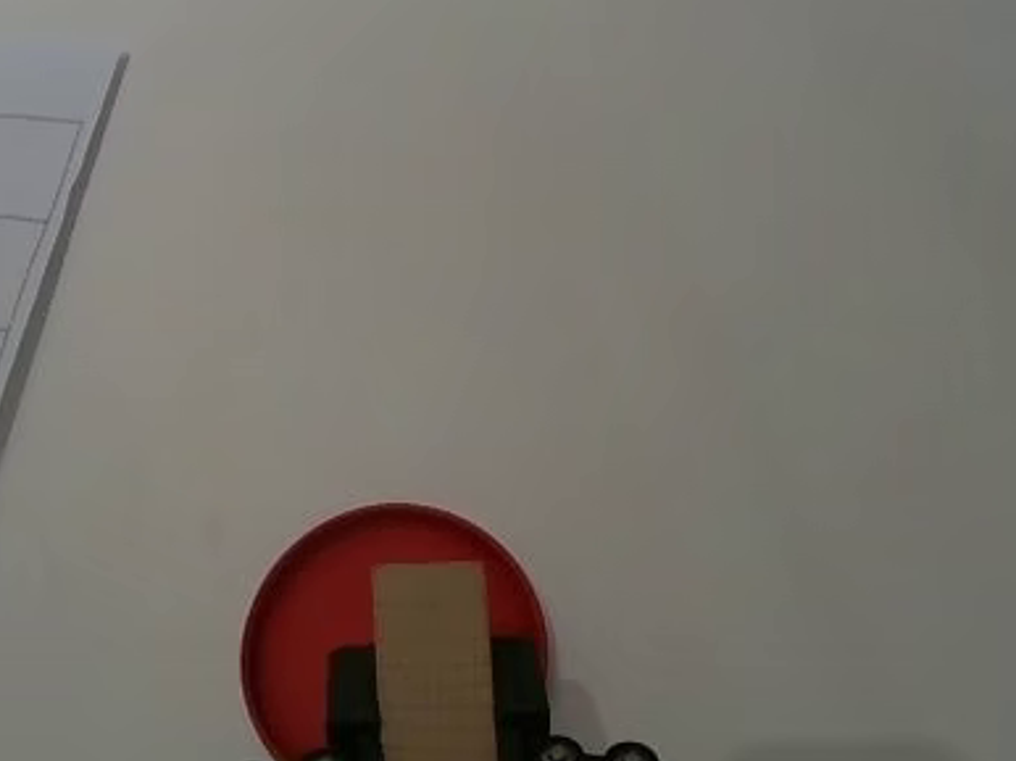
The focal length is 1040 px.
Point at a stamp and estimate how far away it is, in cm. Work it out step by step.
Position in the image: (435, 712)
Endpoints: (381, 719), (494, 712)
Apparent size = sqrt((494 - 381)**2 + (719 - 712)**2) = 113 px
Actual size ~ 1.7 cm
Distance from the camera = focal length * actual size / apparent size = 1040 * 1.7 / 113 = 15.6 cm
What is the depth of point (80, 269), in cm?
27.6
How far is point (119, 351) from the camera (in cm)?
26.6
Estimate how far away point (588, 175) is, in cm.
26.9
